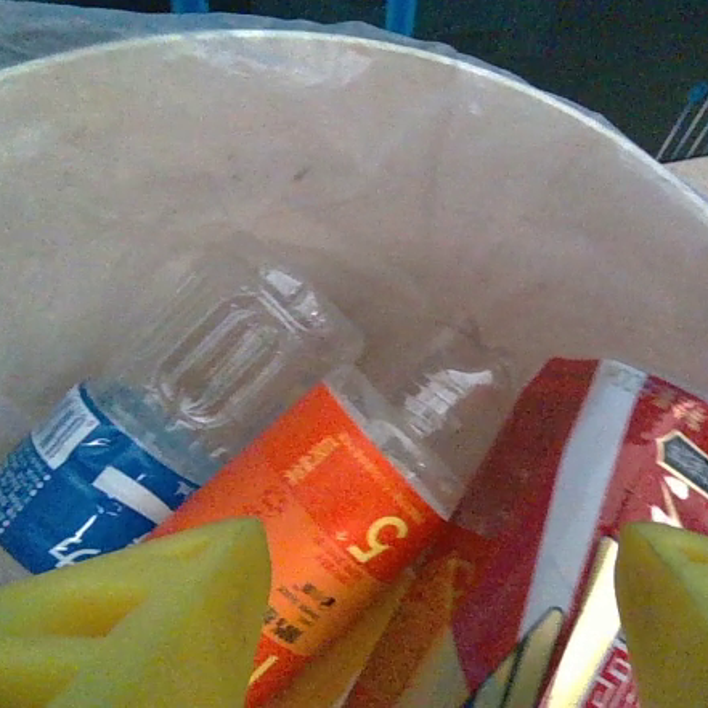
Which is nearer the right edge of the frame, the orange-labelled bottle at pixel 321,500 or the red-labelled bottle at pixel 626,467?
Answer:
The red-labelled bottle
Looking from the camera, should the label 'the red-labelled bottle at pixel 626,467 is on the left of the orange-labelled bottle at pixel 321,500' be rejected?
Answer:
Yes
Scanning the gripper left-to-right across the camera view, does it line up with the blue label at pixel 97,467 before or after crossing where it is now?
Answer:
Before
For someone facing the lens head-on, which arm, right or left, could reach the blue label at pixel 97,467 without crossing their body?
Answer:
Right
